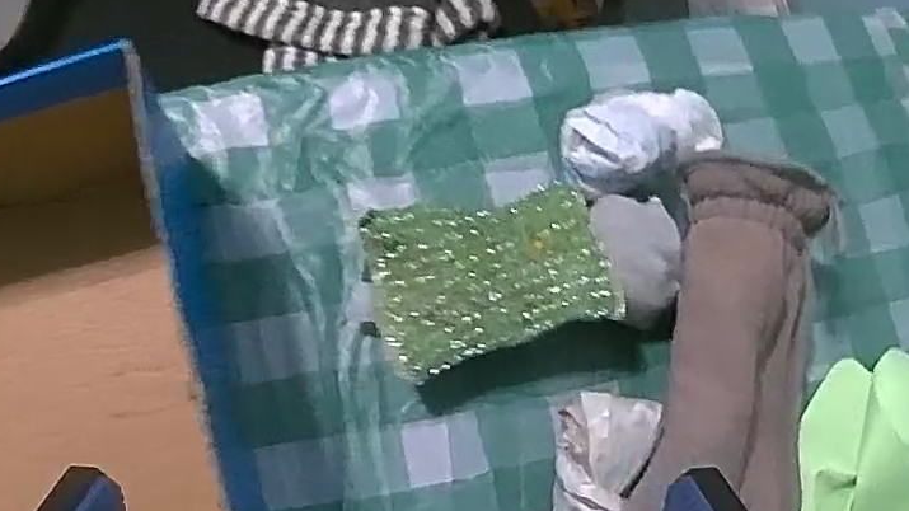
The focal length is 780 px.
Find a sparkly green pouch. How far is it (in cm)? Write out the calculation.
Position in the image: (460, 280)
Edges: (373, 303), (592, 233)
Span in pixels = √((592 - 373)² + (303 - 233)²) = 230 px
True span ≈ 10.3 cm
Depth = focal length · true span / span in pixels = 780 · 10.3 / 230 = 34.9 cm
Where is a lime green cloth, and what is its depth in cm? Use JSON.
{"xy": [871, 429], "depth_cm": 32.6}
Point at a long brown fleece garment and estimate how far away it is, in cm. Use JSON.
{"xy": [744, 296], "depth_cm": 30.1}
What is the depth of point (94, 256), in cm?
37.1
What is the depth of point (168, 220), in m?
0.275
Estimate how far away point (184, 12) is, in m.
0.669
